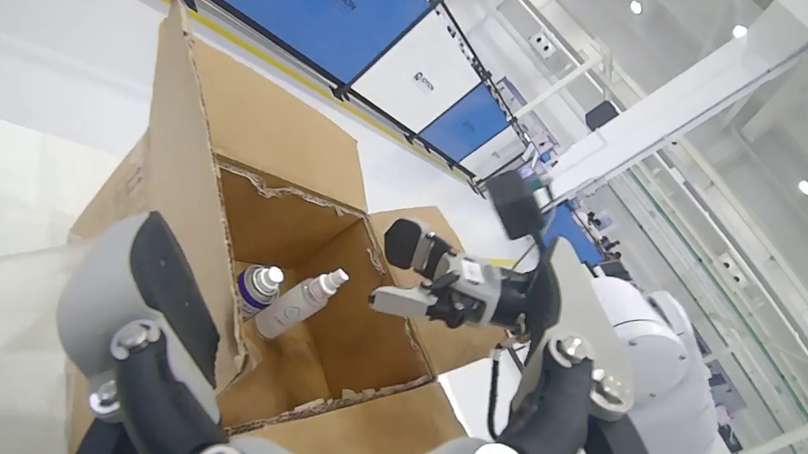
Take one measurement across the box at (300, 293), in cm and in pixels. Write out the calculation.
Real span ≈ 41.7 cm
Edges: (131, 151), (460, 427)
Span in the image = √((460 - 131)² + (427 - 151)²) = 429 px
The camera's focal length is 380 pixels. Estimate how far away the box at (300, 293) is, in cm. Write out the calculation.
Depth = focal length · real span / span in the image = 380 · 41.7 / 429 = 36.9 cm
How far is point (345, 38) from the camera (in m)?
2.783
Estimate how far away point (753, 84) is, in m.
4.626
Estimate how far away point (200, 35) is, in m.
2.030
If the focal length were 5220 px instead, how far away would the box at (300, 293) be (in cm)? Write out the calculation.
Depth = focal length · real span / span in the image = 5220 · 41.7 / 429 = 507.4 cm
